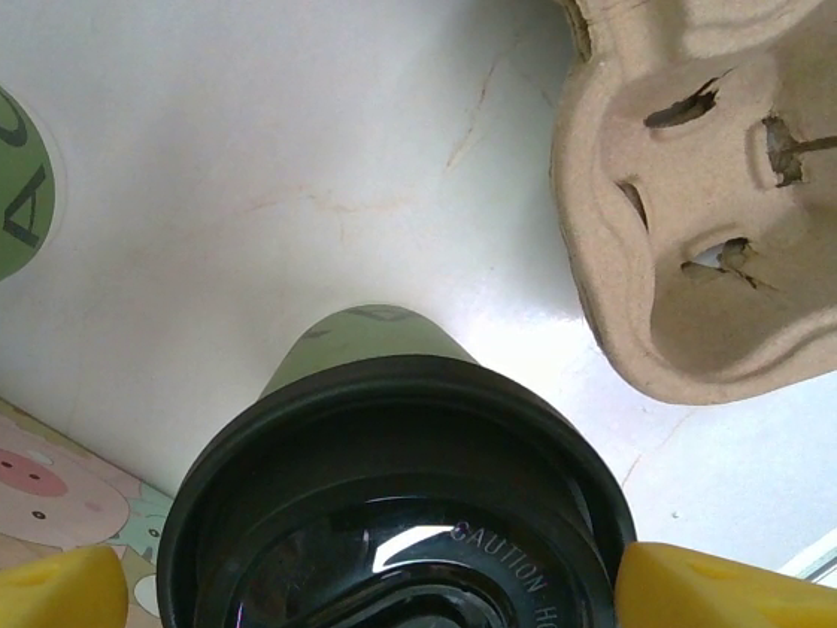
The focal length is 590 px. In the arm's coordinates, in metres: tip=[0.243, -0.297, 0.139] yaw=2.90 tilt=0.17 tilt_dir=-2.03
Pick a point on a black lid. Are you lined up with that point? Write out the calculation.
Black lid: pixel (397, 537)
Going straight down, the gripper lands at: (370, 575)
Offset right in the picture ≈ 0.004 m
Offset up in the picture ≈ 0.008 m
Picture right, in the arm's axes = (cos(yaw), sin(yaw)) = (cos(2.90), sin(2.90)) = (-0.971, 0.239)
Picture up, in the arm's axes = (-sin(yaw), cos(yaw)) = (-0.239, -0.971)
Move = offset right · picture right + offset up · picture up = 0.004 · (-0.971, 0.239) + 0.008 · (-0.239, -0.971) = (-0.006, -0.007) m
Goal = tip + move = (0.243, -0.297) + (-0.006, -0.007) = (0.237, -0.304) m
Distance to move = √((-0.006)² + (-0.007)²) = 0.009 m
Lined up (within 0.02 m)? 0.009 < 0.02, so yes
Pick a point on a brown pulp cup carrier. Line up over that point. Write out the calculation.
Brown pulp cup carrier: pixel (696, 148)
Going straight down, the gripper lands at: (370, 575)
Offset right in the picture ≈ 0.104 m
Offset up in the picture ≈ 0.069 m
Picture right, in the arm's axes = (cos(yaw), sin(yaw)) = (cos(2.90), sin(2.90)) = (-0.971, 0.239)
Picture up, in the arm's axes = (-sin(yaw), cos(yaw)) = (-0.239, -0.971)
Move = offset right · picture right + offset up · picture up = 0.104 · (-0.971, 0.239) + 0.069 · (-0.239, -0.971) = (-0.117, -0.042) m
Goal = tip + move = (0.243, -0.297) + (-0.117, -0.042) = (0.126, -0.339) m
Distance to move = √((-0.117)² + (-0.042)²) = 0.124 m
Lined up to begin with (within 0.02 m)? 0.124 ≥ 0.02, so no
